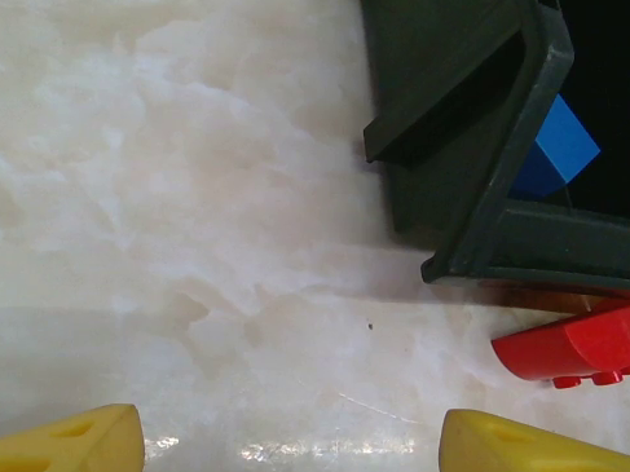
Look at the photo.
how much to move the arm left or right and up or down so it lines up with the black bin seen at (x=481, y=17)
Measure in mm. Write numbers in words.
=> Fifty-one millimetres right, sixty-eight millimetres up.
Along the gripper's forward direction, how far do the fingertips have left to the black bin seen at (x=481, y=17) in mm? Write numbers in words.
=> Eighty-two millimetres.
